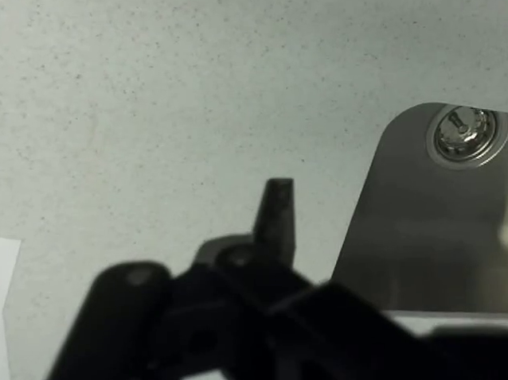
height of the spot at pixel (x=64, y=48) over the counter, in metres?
It's 0.000m up.
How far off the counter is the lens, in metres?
It's 0.425m up.
